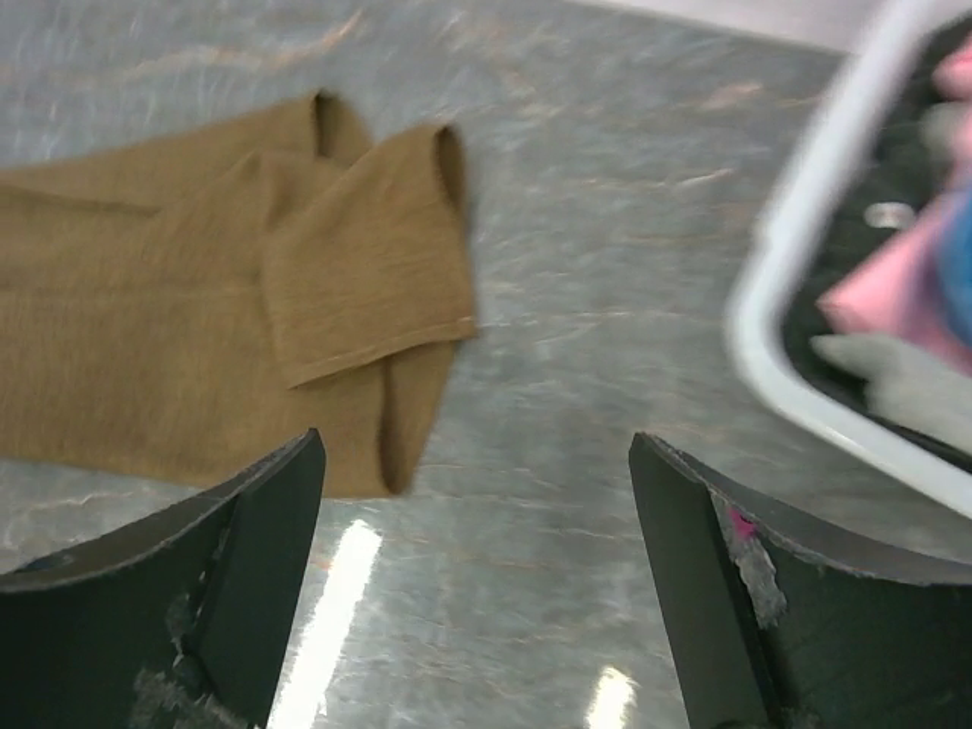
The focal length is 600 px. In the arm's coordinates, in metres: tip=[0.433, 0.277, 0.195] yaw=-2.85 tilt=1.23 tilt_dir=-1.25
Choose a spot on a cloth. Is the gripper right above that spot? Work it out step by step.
Cloth: pixel (916, 391)
Spot straight below the gripper: (507, 523)
Offset right in the picture ≈ 0.150 m
Offset up in the picture ≈ 0.031 m
Picture right, in the arm's axes = (cos(yaw), sin(yaw)) = (cos(-2.85), sin(-2.85)) = (-0.958, -0.287)
Picture up, in the arm's axes = (-sin(yaw), cos(yaw)) = (0.287, -0.958)
Move = offset right × picture right + offset up × picture up = 0.150 × (-0.958, -0.287) + 0.031 × (0.287, -0.958) = (-0.135, -0.073) m
New position = tip + move = (0.433, 0.277) + (-0.135, -0.073) = (0.298, 0.204) m
Length of the move = √((-0.135)² + (-0.073)²) = 0.153 m
Lined up (within 0.02 m)? 0.153 ≥ 0.02, so no
